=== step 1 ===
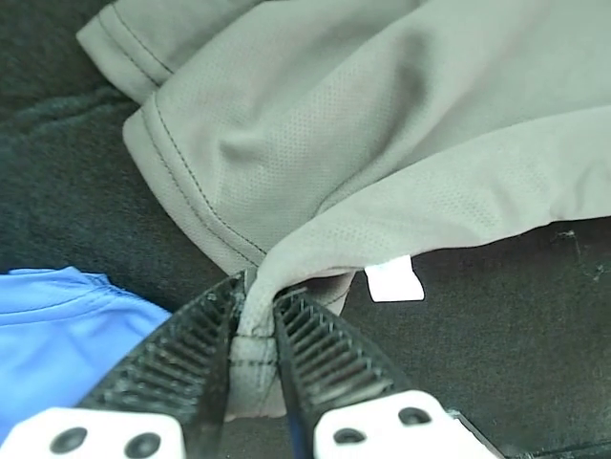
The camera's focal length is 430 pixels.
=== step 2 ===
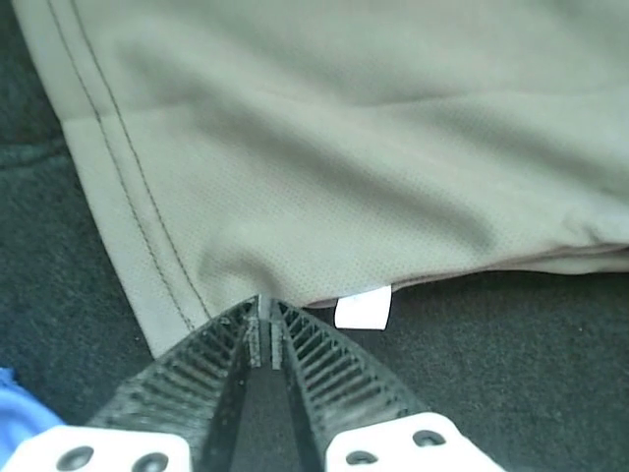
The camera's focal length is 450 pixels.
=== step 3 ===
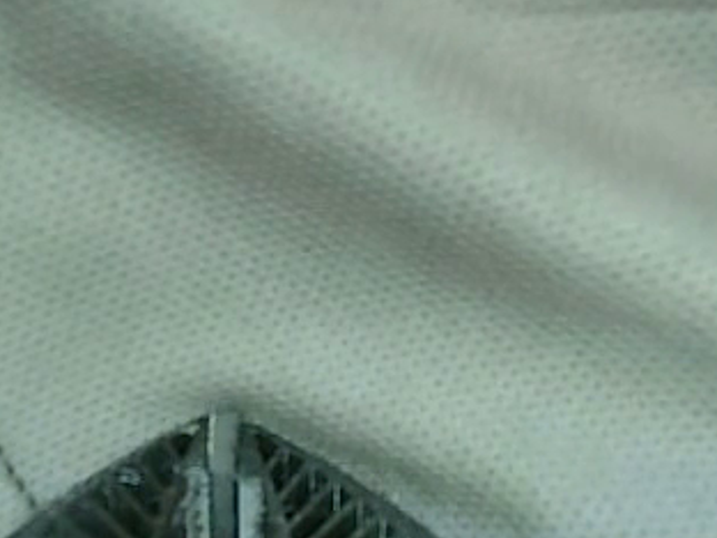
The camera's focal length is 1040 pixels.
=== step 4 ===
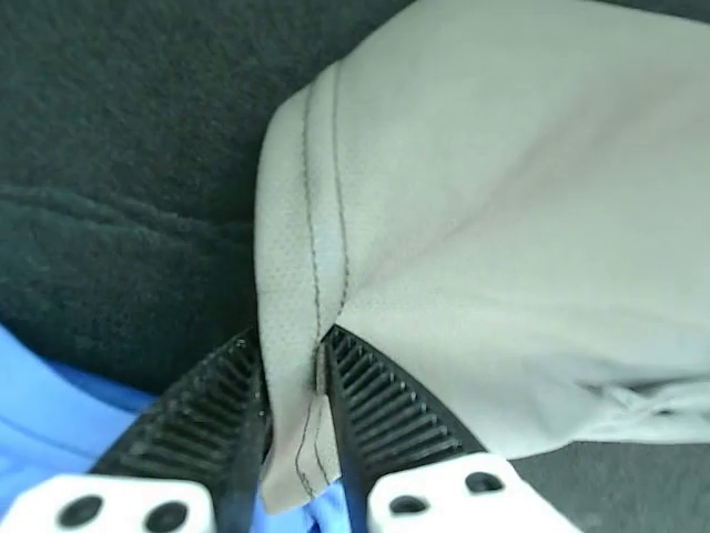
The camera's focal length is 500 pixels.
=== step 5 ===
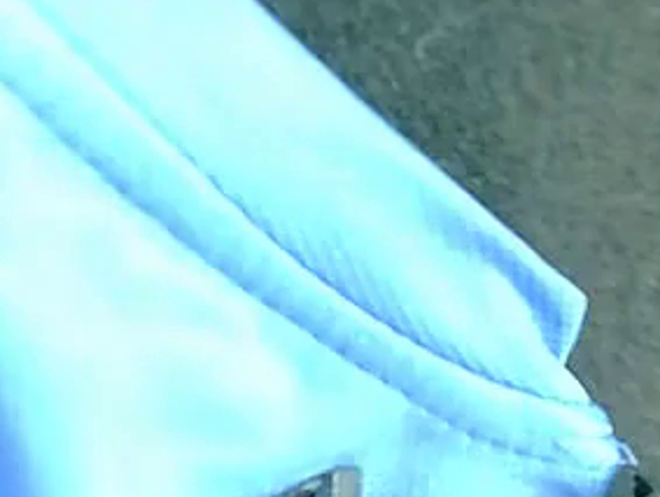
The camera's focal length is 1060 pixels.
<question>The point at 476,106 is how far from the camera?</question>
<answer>Its depth is about 0.145 m.</answer>
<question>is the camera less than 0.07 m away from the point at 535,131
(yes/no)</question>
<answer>no</answer>
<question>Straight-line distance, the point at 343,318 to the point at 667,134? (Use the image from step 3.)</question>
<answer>About 0.053 m, straight-line.</answer>
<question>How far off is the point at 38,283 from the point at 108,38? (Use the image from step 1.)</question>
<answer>~0.118 m</answer>
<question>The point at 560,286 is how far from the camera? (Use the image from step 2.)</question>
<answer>Close to 0.173 m.</answer>
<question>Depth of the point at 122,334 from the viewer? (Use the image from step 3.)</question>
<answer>Its depth is about 0.147 m.</answer>
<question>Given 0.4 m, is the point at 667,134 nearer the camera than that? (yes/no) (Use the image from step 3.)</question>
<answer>yes</answer>
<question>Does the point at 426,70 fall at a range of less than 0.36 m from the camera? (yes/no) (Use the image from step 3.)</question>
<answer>yes</answer>
